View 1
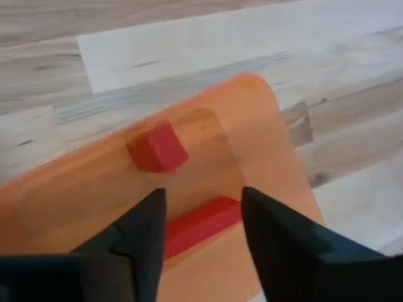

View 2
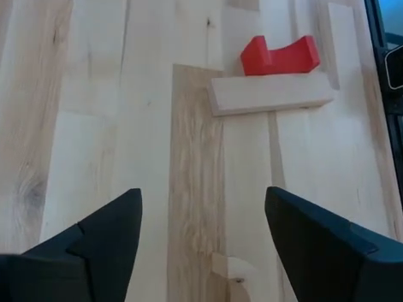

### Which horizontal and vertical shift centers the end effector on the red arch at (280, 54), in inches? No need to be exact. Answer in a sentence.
In the wrist camera view, aligning the jaws with the red arch at (280, 54) takes a move of 3 inches to the right and 2 inches up.

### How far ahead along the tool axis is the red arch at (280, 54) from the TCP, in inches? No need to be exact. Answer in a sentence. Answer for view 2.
Projected onto the approach axis, the distance from the fingertips to the red arch at (280, 54) comes to 7 inches.

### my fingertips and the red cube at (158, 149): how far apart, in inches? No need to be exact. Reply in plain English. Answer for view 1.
Straight-line range from the fingertips to the red cube at (158, 149): 3 inches.

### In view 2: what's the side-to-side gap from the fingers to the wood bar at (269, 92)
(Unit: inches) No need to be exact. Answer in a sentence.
The arm's lateral step to align the jaws with the wood bar at (269, 92) is 3 inches to the right.

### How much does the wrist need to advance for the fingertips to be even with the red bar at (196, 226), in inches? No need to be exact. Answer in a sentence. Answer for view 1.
For the fingertips to be even with the red bar at (196, 226), the arm must advance 3 inches.

